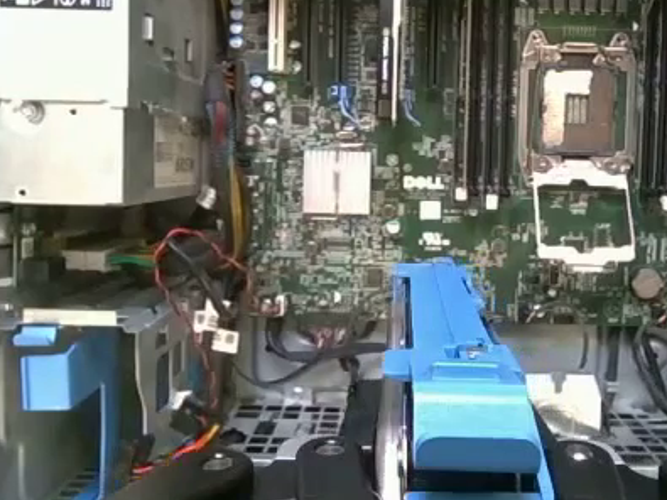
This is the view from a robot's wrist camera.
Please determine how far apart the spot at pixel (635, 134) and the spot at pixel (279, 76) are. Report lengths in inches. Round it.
roughly 9 inches
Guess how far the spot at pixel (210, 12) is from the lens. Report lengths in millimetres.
426 millimetres from the camera.
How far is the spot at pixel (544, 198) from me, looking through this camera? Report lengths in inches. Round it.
17 inches.
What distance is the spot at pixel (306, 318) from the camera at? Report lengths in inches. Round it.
Approximately 18 inches.
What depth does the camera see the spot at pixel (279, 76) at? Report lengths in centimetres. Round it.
I'd say 44 centimetres.
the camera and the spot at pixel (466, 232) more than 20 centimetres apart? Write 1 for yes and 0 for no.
1
